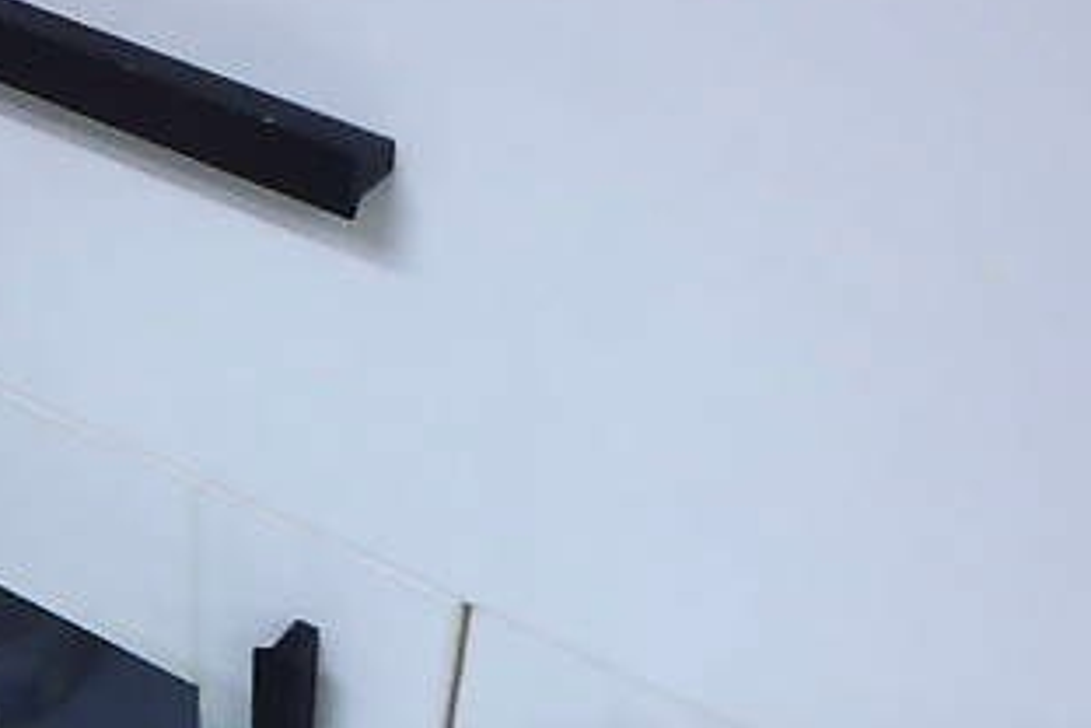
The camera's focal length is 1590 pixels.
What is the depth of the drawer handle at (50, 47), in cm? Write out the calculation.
Real size ~ 1.5 cm
Edges: (33, 96), (62, 18)
Size in the image = sqrt((62 - 33)**2 + (96 - 18)**2) = 83 px
Depth = focal length * real size / size in the image = 1590 * 1.5 / 83 = 28.7 cm
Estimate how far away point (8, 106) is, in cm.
31.9
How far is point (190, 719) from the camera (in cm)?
41.7
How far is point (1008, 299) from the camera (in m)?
0.235
